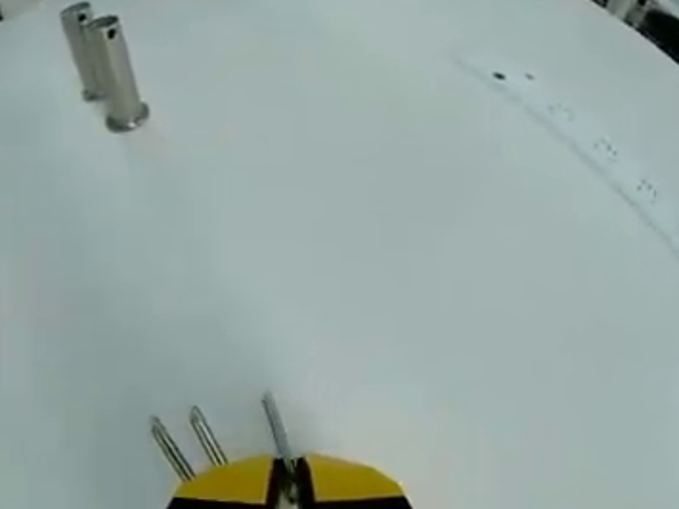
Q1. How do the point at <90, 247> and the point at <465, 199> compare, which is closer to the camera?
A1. the point at <90, 247>

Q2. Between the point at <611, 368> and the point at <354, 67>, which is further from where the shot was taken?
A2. the point at <354, 67>

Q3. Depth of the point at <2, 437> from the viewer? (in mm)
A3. 103 millimeters

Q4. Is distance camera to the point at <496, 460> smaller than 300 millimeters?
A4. yes

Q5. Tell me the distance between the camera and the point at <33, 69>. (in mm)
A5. 237 millimeters

